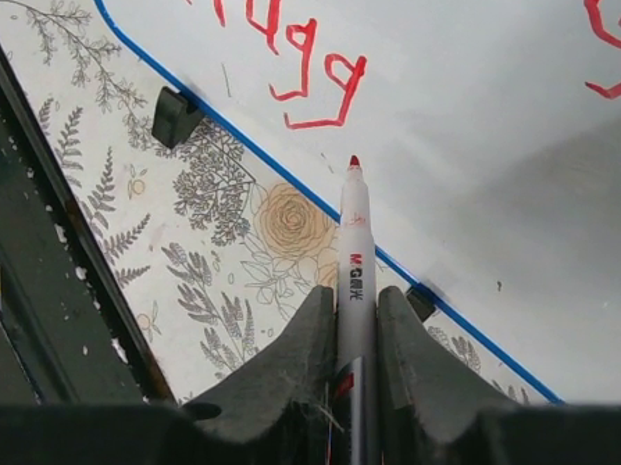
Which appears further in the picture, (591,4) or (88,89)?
(88,89)

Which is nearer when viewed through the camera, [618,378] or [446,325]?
[618,378]

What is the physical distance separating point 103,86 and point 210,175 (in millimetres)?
80

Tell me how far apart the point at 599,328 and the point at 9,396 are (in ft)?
1.065

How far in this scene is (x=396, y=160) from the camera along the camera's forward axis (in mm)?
213

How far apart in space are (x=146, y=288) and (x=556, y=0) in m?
0.259

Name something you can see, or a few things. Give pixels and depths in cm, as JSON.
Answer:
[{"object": "red marker", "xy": [352, 233], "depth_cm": 15.8}]

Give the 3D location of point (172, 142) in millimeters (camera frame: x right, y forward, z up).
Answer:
(-65, 292, 43)

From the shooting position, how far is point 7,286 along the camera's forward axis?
359mm

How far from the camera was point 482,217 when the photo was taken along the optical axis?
0.200 meters

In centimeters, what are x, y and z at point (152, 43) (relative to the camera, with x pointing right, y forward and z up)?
(-7.2, 28.1, 8.7)

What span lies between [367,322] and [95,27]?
27.0cm

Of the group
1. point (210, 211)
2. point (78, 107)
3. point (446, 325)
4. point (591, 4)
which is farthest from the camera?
point (78, 107)

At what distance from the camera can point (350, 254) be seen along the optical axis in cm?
15.3

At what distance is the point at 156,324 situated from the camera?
331 millimetres

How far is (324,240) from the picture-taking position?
0.978ft

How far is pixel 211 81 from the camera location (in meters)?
0.267

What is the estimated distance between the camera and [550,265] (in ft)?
0.630
